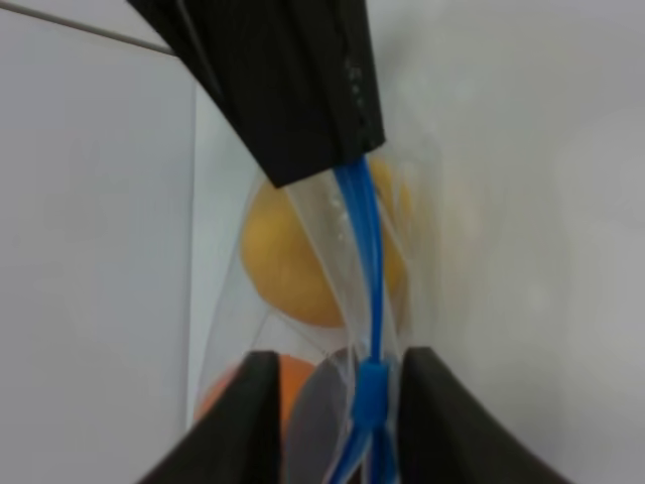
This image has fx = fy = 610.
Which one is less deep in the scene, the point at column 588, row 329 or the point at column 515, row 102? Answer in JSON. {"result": "point at column 588, row 329"}
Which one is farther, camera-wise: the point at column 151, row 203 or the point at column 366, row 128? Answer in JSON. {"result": "point at column 151, row 203"}
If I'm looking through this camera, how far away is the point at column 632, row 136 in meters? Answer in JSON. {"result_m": 0.218}
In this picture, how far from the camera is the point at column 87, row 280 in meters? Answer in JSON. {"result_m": 0.449}
